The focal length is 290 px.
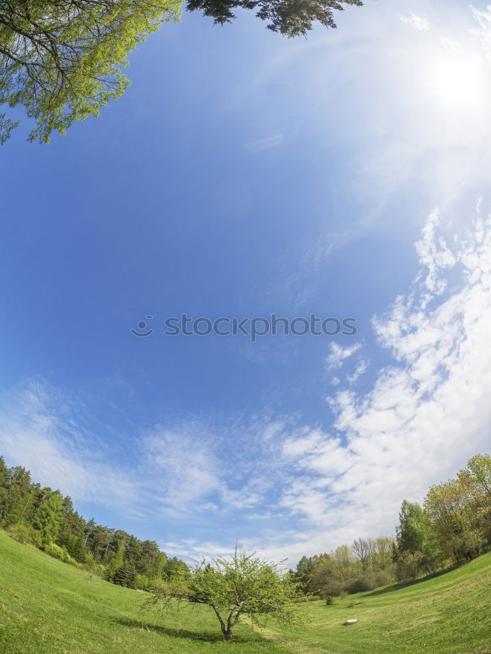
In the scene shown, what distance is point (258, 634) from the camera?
25.2 meters

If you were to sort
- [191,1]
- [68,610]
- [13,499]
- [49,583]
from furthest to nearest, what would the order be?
[13,499] → [49,583] → [68,610] → [191,1]

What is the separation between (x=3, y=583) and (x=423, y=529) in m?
66.4

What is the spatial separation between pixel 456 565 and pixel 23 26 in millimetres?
76427

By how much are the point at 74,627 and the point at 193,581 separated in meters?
9.13

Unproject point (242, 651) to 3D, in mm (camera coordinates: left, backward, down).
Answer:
(229, -19062, 21255)

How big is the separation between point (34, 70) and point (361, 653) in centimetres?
3409

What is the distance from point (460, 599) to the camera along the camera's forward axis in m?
23.5

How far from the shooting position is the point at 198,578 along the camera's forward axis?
2375 cm

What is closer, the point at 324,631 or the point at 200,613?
the point at 324,631

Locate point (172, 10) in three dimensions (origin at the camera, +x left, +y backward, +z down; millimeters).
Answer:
(2820, -11269, -12146)

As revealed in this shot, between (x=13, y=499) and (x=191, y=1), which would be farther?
(x=13, y=499)

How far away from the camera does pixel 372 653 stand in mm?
17586

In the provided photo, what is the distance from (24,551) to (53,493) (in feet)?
130

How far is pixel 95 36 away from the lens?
10716 millimetres

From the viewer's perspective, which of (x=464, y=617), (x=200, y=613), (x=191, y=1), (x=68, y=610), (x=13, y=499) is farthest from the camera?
(x=13, y=499)

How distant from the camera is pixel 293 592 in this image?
23.2 metres

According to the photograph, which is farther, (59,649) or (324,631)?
(324,631)

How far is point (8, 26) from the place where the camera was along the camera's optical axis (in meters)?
9.44

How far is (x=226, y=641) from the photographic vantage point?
21375 mm

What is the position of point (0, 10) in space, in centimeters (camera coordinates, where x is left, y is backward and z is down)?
(761, -907, -984)

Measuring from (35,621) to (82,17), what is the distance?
27249mm

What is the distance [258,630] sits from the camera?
27.4 m
